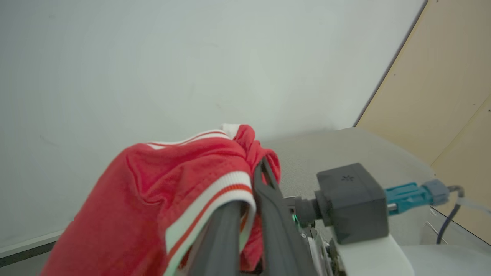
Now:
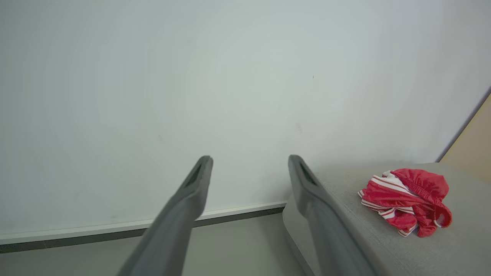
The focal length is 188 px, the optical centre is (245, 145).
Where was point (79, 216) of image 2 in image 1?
out of view
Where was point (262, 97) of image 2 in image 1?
[167, 89]
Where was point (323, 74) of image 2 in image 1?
[233, 61]
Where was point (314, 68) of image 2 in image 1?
[221, 55]
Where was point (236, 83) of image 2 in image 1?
[130, 76]
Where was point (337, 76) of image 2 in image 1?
[248, 63]
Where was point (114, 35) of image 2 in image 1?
out of view
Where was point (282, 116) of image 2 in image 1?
[196, 108]
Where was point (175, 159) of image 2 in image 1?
[72, 171]
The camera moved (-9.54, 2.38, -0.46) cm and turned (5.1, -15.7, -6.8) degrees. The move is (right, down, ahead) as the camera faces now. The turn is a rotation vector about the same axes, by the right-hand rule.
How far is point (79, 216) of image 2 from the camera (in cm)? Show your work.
Same point in image 1: out of view, so can't triangulate
Estimated depth ≈ 52.2 cm
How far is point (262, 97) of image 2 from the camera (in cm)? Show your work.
Same point in image 1: (167, 89)
Lens distortion: small
Without the rotation = (167, 89) rotated by (-5.1, 15.7, 6.8) degrees = (229, 105)
Shift in x = 229 − 262 = -33 px
Pixels from centre = 229 − 245 = -16 px
Depth = (focal length × move right − pixels from centre × move ahead) / shift = (188 × (-9.54) − (-16) × (-0.46)) / (-33) = (-1793.52 − 7.36) / (-33) = -1800.88 / (-33) = 54.6 cm
